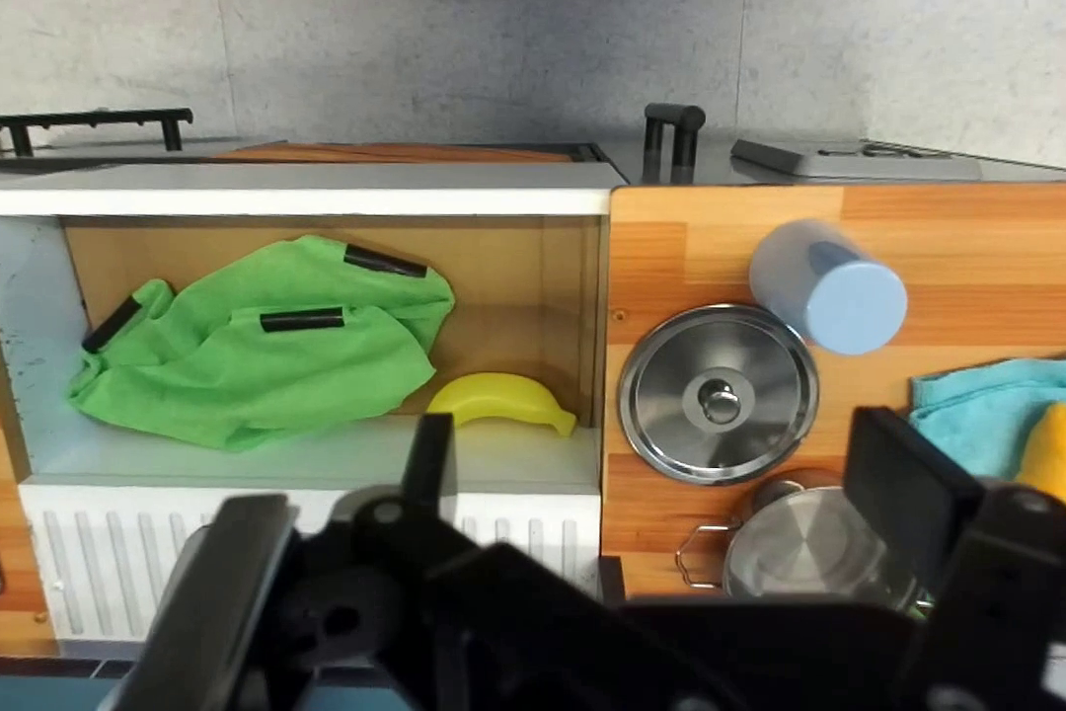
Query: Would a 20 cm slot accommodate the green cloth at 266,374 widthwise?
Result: Yes
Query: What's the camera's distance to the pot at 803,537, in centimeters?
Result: 37.0 cm
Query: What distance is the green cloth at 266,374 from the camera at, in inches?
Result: 17.7 in
